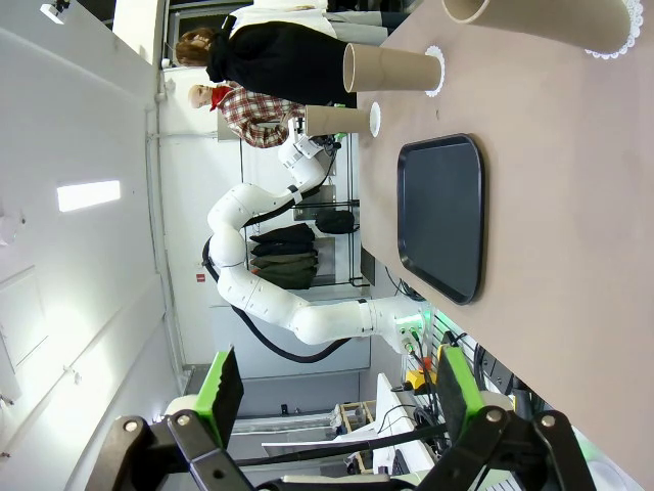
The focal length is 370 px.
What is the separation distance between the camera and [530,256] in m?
0.413

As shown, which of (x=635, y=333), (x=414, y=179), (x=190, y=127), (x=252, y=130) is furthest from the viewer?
(x=190, y=127)

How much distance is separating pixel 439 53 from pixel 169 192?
4.265 metres

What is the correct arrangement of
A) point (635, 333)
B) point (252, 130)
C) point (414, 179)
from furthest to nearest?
point (252, 130) → point (414, 179) → point (635, 333)

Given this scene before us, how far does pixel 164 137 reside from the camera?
4180 mm

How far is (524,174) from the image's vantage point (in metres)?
0.408

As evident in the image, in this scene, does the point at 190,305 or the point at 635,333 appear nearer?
the point at 635,333

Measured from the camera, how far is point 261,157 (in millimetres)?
4208

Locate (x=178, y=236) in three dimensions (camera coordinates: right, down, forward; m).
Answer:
(-1.708, -0.243, 4.379)

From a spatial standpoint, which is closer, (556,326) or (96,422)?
(556,326)

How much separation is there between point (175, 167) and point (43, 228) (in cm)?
241.0

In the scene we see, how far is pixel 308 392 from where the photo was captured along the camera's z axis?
4.477 m

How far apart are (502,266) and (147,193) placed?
4.070 m

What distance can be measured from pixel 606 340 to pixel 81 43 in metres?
3.469

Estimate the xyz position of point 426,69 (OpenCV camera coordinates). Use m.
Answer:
(0.184, -0.315, 0.556)

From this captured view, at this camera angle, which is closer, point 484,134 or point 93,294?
point 484,134

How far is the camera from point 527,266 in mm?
421

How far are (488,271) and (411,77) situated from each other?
1.105 feet

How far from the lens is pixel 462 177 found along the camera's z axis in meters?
0.542

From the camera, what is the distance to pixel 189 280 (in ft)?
14.644

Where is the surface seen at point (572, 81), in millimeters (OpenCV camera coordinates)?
(271, -186, 298)

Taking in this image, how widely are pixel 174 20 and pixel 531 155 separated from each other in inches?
201.52

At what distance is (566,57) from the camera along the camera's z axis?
11.67 inches
